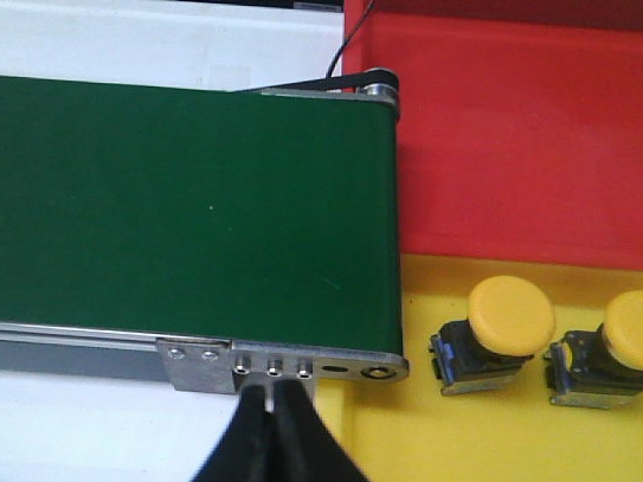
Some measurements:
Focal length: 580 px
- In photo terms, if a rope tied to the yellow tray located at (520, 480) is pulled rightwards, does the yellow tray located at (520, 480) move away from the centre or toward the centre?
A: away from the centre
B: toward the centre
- A
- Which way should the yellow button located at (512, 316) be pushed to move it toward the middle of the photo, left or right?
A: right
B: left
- B
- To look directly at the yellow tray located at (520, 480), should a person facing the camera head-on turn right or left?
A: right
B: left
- B
